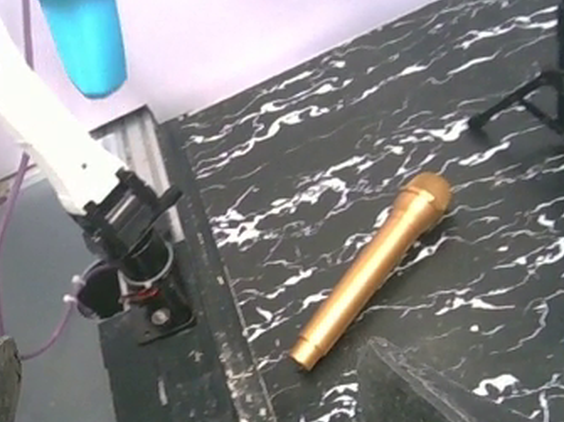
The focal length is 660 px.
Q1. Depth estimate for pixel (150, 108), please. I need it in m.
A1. 0.972m

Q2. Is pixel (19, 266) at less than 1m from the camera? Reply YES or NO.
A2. YES

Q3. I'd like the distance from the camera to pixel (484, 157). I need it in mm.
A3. 732mm

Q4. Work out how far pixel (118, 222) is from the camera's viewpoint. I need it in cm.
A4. 63.9cm

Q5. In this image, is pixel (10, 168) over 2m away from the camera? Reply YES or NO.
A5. NO

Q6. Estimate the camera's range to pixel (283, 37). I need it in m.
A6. 0.954m

